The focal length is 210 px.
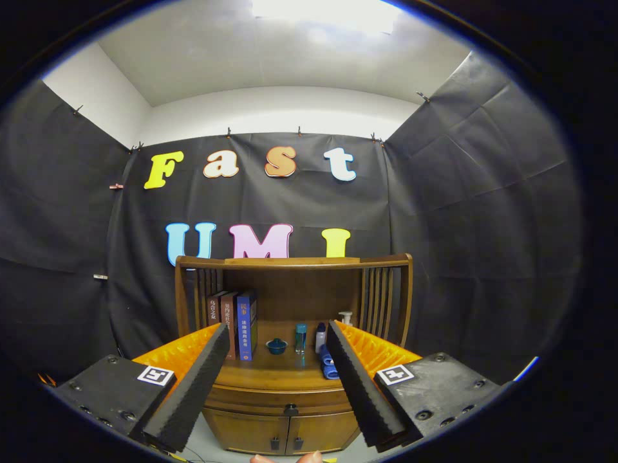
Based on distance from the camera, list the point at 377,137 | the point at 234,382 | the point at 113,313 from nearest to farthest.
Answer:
the point at 234,382 < the point at 113,313 < the point at 377,137

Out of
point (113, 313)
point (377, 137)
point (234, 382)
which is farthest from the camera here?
point (377, 137)

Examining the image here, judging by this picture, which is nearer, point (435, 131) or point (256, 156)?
point (435, 131)

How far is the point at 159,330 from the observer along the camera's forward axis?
879 millimetres

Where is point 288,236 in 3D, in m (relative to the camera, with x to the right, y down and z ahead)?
(-0.107, 0.033, 1.120)

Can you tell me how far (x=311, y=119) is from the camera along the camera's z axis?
1551 mm

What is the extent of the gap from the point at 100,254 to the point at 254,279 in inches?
41.73

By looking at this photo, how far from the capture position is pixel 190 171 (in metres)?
1.160

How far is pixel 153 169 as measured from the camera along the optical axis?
3.685 feet

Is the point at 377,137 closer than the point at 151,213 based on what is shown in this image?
No

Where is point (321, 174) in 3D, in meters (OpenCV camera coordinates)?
(0.084, -0.401, 1.256)

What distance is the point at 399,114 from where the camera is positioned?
1.748 m

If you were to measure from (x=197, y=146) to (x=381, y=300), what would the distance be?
59.79 inches

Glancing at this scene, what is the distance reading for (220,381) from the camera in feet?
1.249

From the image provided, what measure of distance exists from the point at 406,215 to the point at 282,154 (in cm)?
87.7

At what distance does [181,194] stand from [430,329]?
5.416 feet

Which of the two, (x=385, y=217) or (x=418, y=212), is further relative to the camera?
(x=385, y=217)

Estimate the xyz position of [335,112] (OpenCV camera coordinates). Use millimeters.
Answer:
(278, -1230, 1621)

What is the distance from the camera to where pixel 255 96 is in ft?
5.370

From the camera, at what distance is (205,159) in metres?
1.203

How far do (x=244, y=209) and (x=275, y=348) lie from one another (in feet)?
2.749

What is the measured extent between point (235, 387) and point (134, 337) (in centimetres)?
106.5

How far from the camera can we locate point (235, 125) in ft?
4.819
